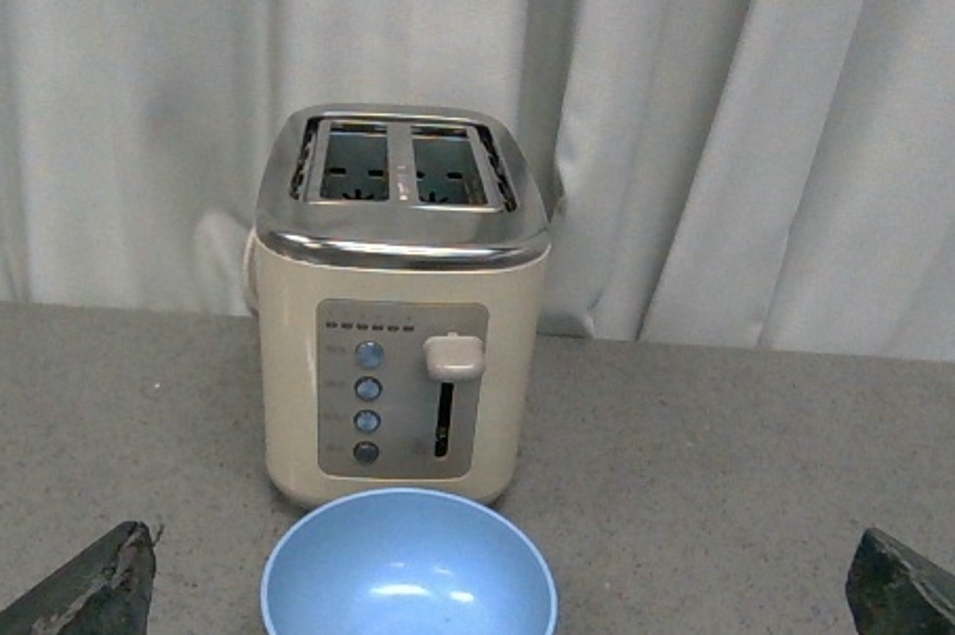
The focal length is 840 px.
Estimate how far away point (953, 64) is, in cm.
57.5
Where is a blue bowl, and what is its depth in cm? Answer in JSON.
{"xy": [409, 612], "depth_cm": 44.0}
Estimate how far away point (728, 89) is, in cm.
57.8
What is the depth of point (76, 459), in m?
0.54
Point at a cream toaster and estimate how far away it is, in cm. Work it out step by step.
Location: (404, 301)
Edge pixels: (251, 305), (537, 305)
Apparent span = 537 - 251 = 286 px
True span ≈ 15.0 cm
Depth = focal length × true span / apparent span = 840 × 15.0 / 286 = 44.1 cm
